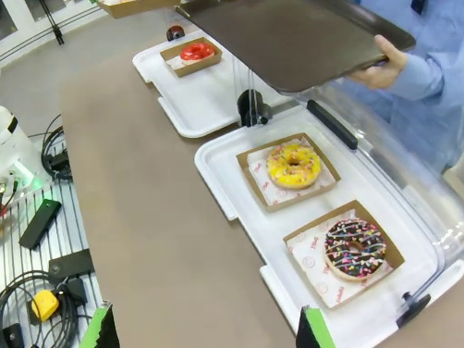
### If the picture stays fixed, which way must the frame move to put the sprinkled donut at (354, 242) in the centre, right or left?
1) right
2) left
1)

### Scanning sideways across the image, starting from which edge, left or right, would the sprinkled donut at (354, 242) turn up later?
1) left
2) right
1)

